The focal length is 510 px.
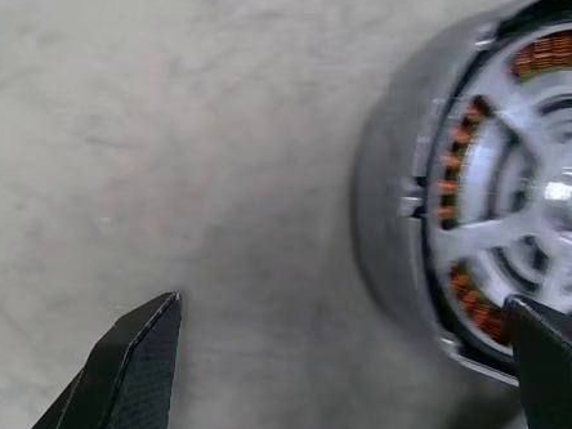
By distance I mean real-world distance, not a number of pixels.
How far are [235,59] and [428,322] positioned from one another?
0.068 m

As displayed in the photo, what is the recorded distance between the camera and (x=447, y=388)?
0.129 m

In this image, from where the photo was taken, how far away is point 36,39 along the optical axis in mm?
92

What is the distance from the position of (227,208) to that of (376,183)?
33 millimetres

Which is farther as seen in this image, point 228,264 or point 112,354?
point 228,264

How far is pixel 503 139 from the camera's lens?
0.109 m

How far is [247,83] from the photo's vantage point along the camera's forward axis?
10.5cm

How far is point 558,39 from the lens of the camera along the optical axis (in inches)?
4.35

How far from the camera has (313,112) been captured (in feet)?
0.360

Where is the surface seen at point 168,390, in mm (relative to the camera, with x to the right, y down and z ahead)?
(-21, 31, 87)

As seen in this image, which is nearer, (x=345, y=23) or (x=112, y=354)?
(x=112, y=354)

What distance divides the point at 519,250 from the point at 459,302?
1.9cm

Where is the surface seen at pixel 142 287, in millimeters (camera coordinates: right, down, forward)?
(-29, 15, 101)

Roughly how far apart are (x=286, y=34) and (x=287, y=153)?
2.5cm

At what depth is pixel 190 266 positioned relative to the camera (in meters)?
0.103

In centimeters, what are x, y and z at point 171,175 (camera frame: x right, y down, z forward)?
(-2.3, -0.8, 10.1)

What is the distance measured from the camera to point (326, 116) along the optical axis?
0.111m

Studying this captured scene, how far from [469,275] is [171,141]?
69 mm

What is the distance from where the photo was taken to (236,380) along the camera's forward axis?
10.9cm
